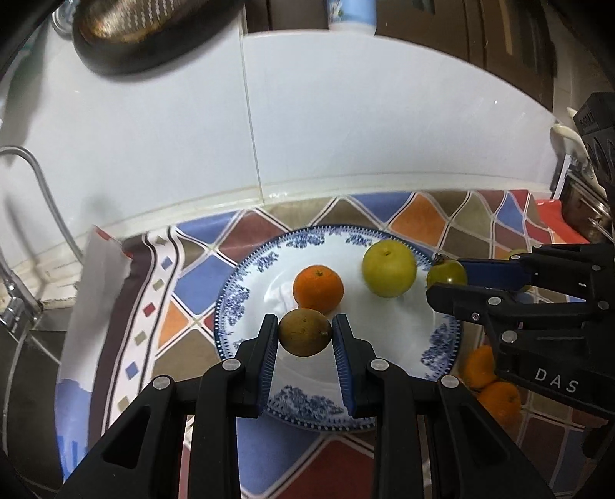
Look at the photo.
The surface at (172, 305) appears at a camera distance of 8.5 in.
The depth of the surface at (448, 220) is 11.5 in.
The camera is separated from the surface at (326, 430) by 4.7 in.
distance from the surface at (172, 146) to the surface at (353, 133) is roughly 8.3 in
